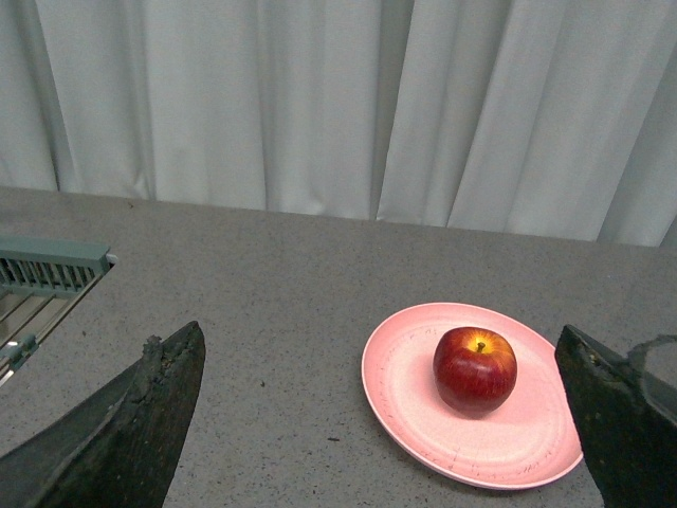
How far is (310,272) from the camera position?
623mm

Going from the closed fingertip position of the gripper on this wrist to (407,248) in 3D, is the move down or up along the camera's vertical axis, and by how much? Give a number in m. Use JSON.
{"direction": "up", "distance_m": 0.038}

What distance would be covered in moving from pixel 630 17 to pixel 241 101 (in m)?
0.57

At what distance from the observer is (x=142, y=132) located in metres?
0.74

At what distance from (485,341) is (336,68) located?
45.7cm

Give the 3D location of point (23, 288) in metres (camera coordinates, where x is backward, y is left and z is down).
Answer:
(-0.659, 0.495, 0.044)

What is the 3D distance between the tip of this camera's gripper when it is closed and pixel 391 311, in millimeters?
462

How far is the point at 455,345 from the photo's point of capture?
40.6 centimetres

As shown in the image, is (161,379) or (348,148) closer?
(161,379)

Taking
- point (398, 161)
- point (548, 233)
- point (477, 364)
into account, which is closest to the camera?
point (477, 364)

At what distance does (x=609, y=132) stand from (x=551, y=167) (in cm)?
9.3

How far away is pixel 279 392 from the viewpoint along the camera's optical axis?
0.44 m

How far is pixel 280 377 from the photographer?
455mm

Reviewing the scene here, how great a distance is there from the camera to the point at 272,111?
0.69 m

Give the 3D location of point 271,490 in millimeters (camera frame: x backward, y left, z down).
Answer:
(-353, 56, 194)

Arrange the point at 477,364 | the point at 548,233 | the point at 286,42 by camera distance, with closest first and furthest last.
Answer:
the point at 477,364
the point at 286,42
the point at 548,233

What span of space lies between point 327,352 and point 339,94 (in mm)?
402

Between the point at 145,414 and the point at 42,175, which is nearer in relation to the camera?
the point at 145,414

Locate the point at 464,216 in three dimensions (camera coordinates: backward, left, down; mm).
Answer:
(-743, -223, -77)

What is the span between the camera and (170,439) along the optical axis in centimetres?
8.3

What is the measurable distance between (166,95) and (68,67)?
0.512 ft

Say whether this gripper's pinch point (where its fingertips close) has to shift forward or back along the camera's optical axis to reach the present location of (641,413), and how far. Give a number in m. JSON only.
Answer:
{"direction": "back", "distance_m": 0.027}

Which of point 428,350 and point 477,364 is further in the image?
point 428,350

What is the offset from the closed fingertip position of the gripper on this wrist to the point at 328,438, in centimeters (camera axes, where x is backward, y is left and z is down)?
(-29.5, 1.9, 14.9)

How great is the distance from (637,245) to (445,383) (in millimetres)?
582

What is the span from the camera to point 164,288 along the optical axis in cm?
57.3

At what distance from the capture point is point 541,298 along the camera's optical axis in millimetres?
601
